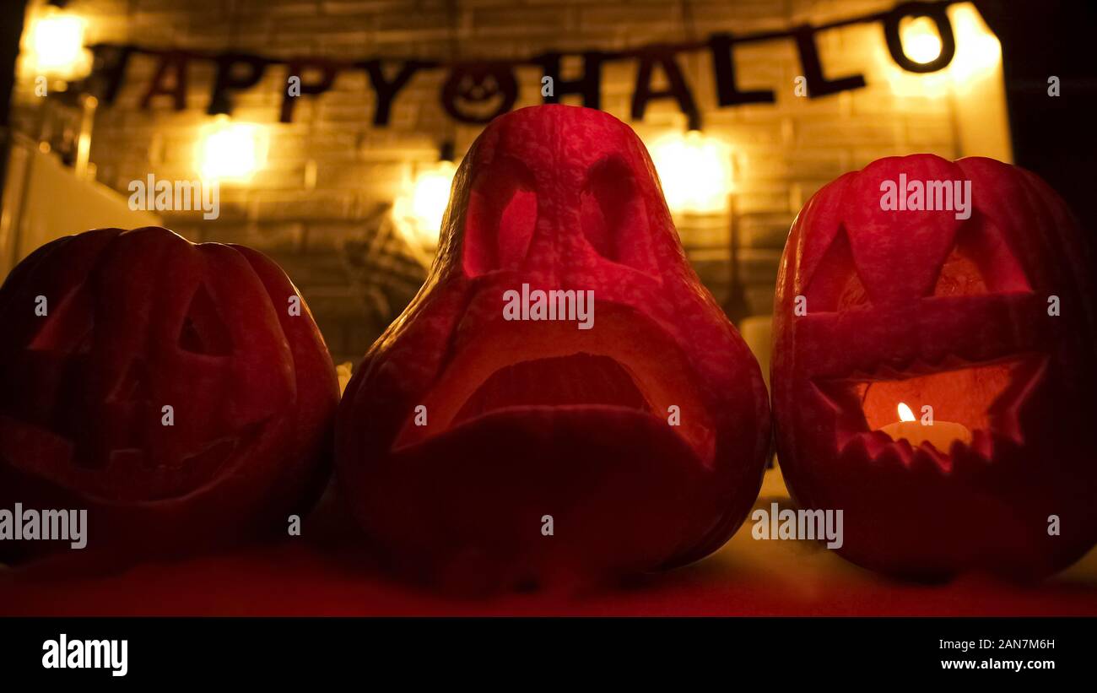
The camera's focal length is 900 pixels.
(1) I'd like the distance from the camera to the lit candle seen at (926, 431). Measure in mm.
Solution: 397 millimetres
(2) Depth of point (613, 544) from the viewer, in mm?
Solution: 384 millimetres
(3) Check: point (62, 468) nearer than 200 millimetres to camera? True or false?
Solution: false
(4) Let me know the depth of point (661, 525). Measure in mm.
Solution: 383 millimetres
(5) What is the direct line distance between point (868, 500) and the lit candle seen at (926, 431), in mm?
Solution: 41 millimetres
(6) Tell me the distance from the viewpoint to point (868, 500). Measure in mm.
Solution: 392 millimetres
